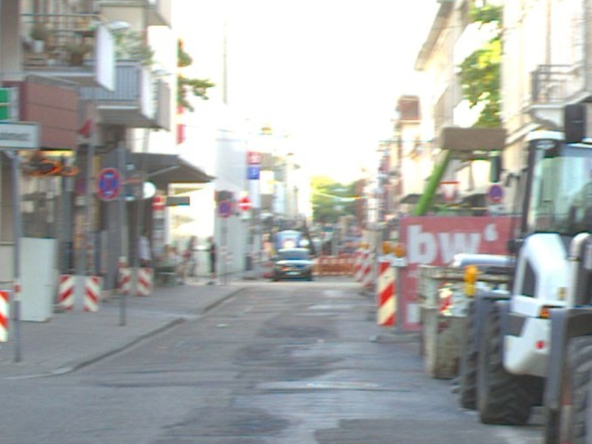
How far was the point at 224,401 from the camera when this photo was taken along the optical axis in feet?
90.1

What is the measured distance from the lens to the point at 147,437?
2268 centimetres

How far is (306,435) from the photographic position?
75.4 feet

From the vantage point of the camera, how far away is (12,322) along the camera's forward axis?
1795 inches
